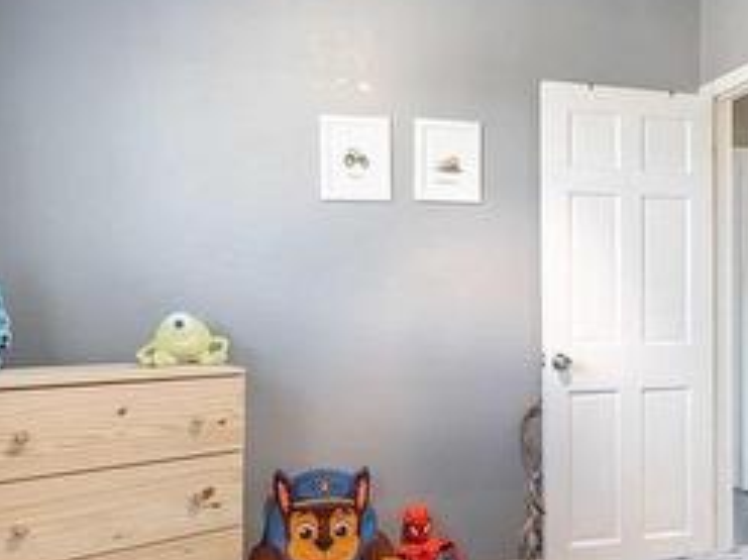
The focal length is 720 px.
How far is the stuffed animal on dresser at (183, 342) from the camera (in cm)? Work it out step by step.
Edge pixels: (136, 351), (230, 349)
Real span ≈ 30.5 cm
Span in pixels = √((230 − 136)² + (351 − 349)²) = 94 px
Depth = focal length × real span / span in pixels = 720 × 30.5 / 94 = 233.6 cm
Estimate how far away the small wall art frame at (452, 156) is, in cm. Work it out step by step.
Edge pixels: (447, 119), (447, 203)
Real span ≈ 32.5 cm
Span in pixels = 203 − 119 = 84 px
Depth = focal length × real span / span in pixels = 720 × 32.5 / 84 = 278.6 cm
